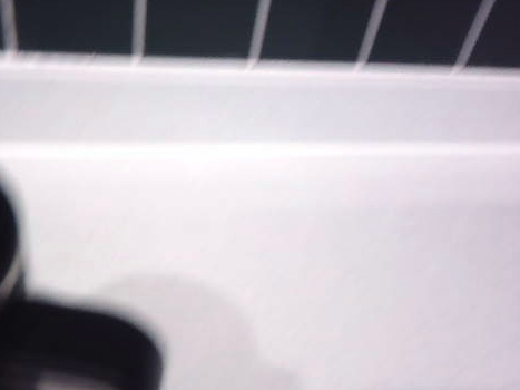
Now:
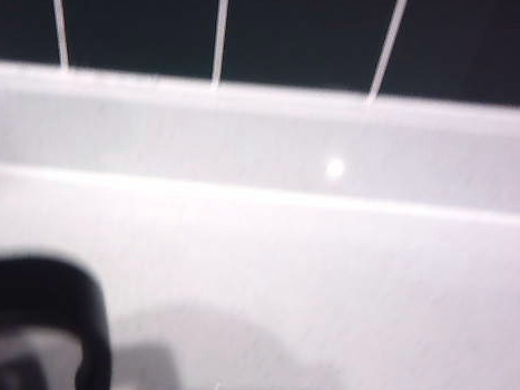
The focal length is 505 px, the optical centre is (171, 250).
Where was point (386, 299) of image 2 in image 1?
[285, 204]
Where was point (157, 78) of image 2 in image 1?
[90, 59]
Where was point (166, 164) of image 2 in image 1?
[103, 129]
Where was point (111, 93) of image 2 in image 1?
[55, 72]
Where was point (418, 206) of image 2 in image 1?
[293, 144]
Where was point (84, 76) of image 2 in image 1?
[30, 59]
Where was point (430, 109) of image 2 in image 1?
[293, 70]
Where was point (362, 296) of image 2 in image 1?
[268, 205]
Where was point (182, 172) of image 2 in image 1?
[117, 135]
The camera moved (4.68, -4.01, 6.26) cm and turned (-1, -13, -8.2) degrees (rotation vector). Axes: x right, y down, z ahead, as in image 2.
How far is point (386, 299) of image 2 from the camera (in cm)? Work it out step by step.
Same point in image 1: (285, 204)
Lens distortion: small
Corrected for the turn = (285, 204) rotated by (1, 13, 8.2) degrees = (421, 218)
Shift in y = 218 − 299 = -81 px
Pixels from centre = 218 − 250 = -32 px
Depth = (focal length × move down − pixels from centre × move ahead) ÷ shift = (505 × (-4.01) − (-32) × 6.26) ÷ (-81) = (-2025.05 − (-200.32)) ÷ (-81) = -1824.73 ÷ (-81) = 22.5 cm
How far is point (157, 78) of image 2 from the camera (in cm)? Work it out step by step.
Same point in image 1: (90, 59)
Lens distortion: small
Corrected for the turn = (90, 59) rotated by (1, 13, 8.2) degrees = (234, 48)
Shift in x = 234 − 157 = 77 px
Pixels from centre = 234 − 171 = 63 px
Depth = (focal length × move right − pixels from centre × move ahead) ÷ shift = (505 × 4.68 − 63 × 6.26) ÷ 77 = (2363.4 − 394.38) ÷ 77 = 1969.02 ÷ 77 = 25.6 cm
